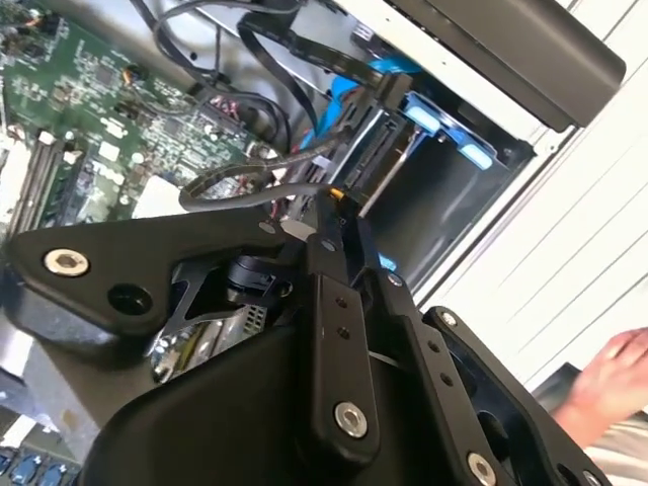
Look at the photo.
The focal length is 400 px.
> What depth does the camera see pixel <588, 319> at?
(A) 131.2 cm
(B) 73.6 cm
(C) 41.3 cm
C
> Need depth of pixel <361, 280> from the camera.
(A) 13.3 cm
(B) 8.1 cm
A
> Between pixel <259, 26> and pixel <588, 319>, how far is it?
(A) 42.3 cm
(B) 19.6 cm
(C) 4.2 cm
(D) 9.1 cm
A
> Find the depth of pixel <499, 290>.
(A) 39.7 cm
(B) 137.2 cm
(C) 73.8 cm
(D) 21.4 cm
A
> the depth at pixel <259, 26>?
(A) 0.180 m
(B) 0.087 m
A
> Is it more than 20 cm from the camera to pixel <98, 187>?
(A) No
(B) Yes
B
